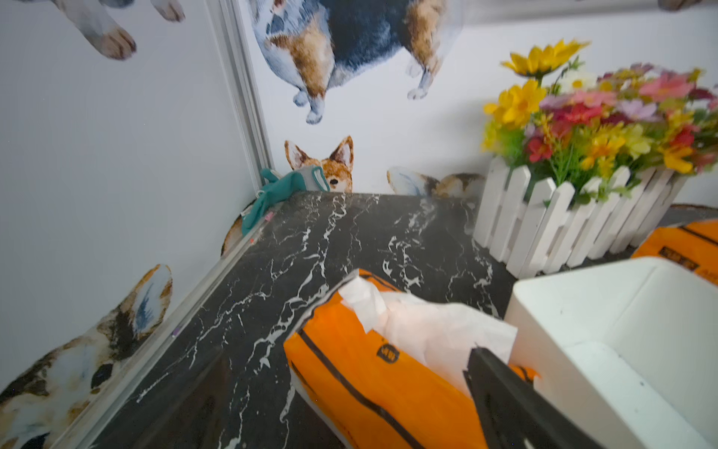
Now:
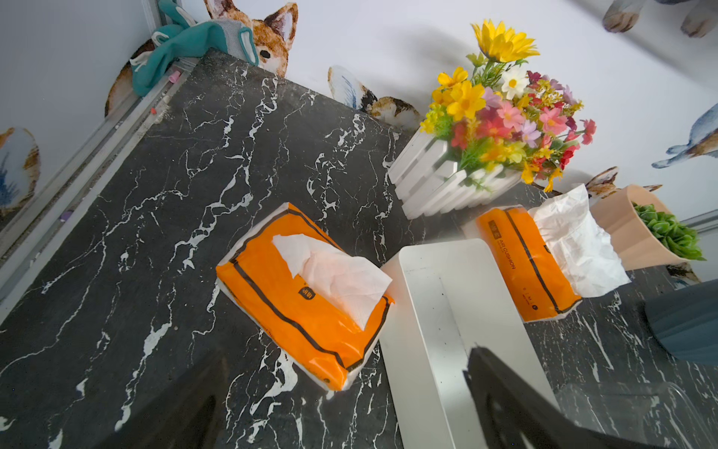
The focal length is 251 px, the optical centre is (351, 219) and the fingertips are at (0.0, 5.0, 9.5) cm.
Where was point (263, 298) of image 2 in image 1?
[335, 373]
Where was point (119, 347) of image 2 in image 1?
out of view
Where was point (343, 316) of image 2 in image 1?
[451, 390]
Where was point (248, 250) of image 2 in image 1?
[316, 317]
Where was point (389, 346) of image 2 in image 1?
out of view
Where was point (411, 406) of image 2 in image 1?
out of view
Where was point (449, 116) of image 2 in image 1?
[510, 129]
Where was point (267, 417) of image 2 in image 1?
out of view
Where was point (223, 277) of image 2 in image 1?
[291, 355]
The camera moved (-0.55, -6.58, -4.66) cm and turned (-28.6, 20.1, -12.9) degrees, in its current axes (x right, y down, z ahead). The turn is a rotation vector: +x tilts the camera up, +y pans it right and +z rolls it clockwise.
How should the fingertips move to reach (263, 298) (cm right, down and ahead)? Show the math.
In image 1: (335, 373)
Lens distortion: small
With the camera's turn undone = (335, 373) rotated by (28.6, -20.1, 12.9) degrees = (230, 222)
Parallax in y = 222 - 298 = -76 px
Pixels from centre = 222 - 219 = 3 px
Depth = (focal length * move down - pixels from centre * move ahead) / parallax = (251 * (-6.58) - 3 * (-4.66)) / (-76) = (-1651.58 - (-13.98)) / (-76) = -1637.6 / (-76) = 21.5 cm
Right of the camera ≈ -7.5 cm
Down from the camera ≈ 6.4 cm
Offset = (right, down, depth) - fingertips = (-7.5, 6.4, 21.5) - (0.0, 5.0, 9.5) = (-7.5, 1.4, 12.0) cm
Between the fingers? no
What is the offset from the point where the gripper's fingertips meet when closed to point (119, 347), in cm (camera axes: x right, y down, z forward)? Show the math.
In image 1: out of view, so can't triangulate
Depth ≈ 22.0 cm
Right of the camera ≈ -20.4 cm
Down from the camera ≈ 10.6 cm
Offset = (right, down, depth) - fingertips = (-20.4, 10.6, 22.0) - (0.0, 5.0, 9.5) = (-20.4, 5.6, 12.5) cm
Between the fingers? no
